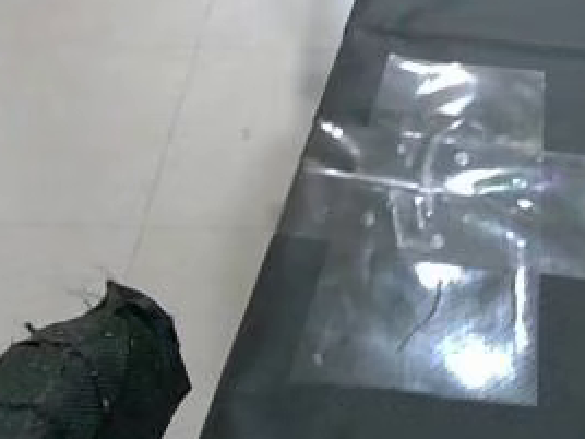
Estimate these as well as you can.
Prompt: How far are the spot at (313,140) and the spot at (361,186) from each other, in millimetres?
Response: 31 millimetres

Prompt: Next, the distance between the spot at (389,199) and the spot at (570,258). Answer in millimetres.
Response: 55 millimetres

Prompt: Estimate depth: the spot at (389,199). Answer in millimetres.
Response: 260 millimetres

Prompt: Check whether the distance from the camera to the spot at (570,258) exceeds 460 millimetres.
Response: nope

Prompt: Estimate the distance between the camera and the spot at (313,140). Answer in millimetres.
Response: 288 millimetres

